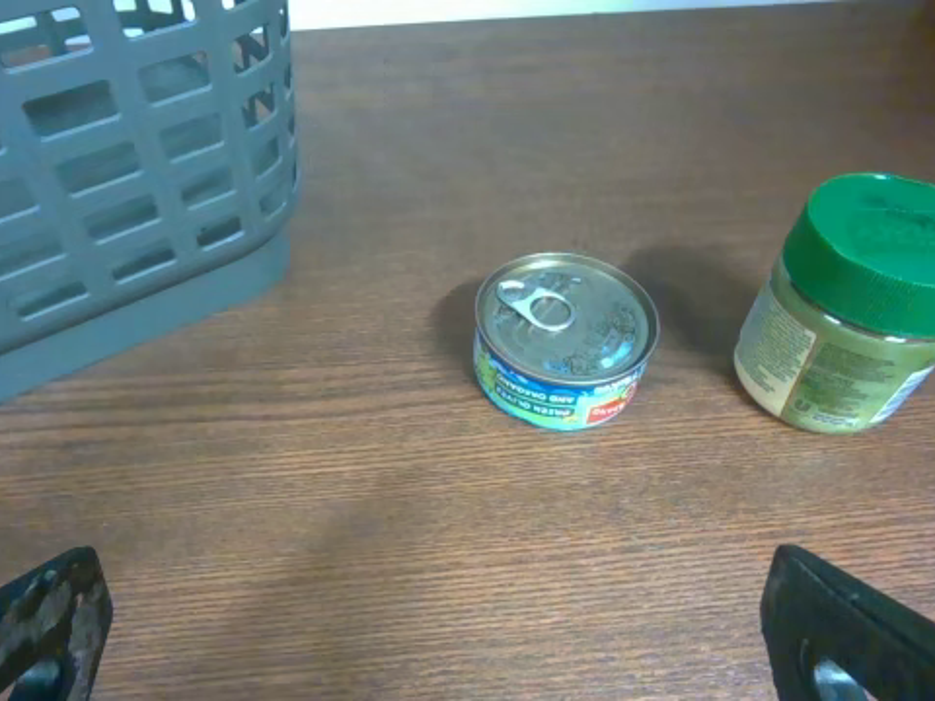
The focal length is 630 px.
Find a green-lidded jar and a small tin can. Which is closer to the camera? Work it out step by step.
Green-lidded jar: at (867, 295), depth ≈ 21.2 cm
Small tin can: at (563, 341), depth ≈ 25.8 cm
Depths: 21.2 < 25.8
Closer to the camera: green-lidded jar
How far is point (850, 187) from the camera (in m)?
0.234
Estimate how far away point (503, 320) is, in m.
0.264
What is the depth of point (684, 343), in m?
0.298
